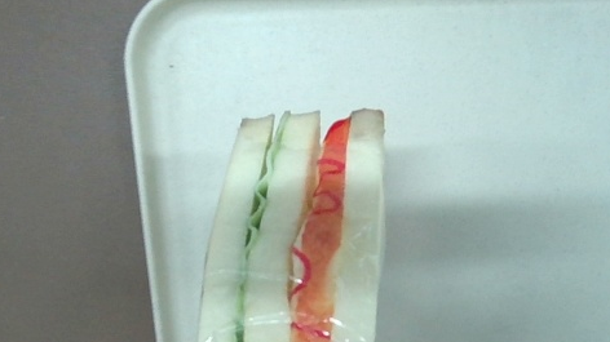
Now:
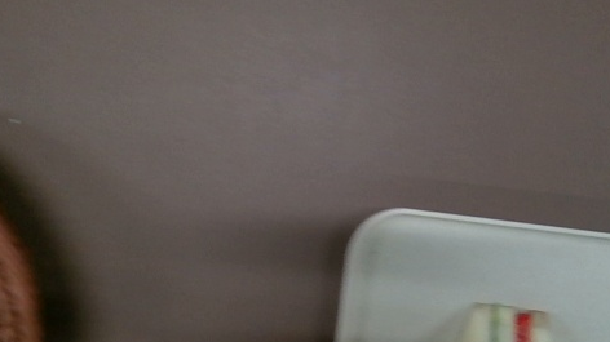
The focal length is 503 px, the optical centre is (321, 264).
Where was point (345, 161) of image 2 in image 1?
out of view
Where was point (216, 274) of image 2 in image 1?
out of view
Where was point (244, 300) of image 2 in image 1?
[18, 168]
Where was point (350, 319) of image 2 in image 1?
[160, 171]
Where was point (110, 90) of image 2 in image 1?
out of view
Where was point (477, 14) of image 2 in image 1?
out of view
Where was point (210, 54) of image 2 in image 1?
out of view
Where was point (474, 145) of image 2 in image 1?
out of view
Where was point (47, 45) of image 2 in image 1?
out of view
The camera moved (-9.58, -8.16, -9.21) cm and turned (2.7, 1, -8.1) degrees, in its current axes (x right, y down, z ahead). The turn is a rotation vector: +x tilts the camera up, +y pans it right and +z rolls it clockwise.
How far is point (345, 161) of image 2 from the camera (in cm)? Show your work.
Match in image 1: out of view, so can't triangulate
Estimated depth ≈ 31.9 cm
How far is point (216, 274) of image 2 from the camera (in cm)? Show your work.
Match in image 1: out of view, so can't triangulate
Estimated depth ≈ 33.7 cm
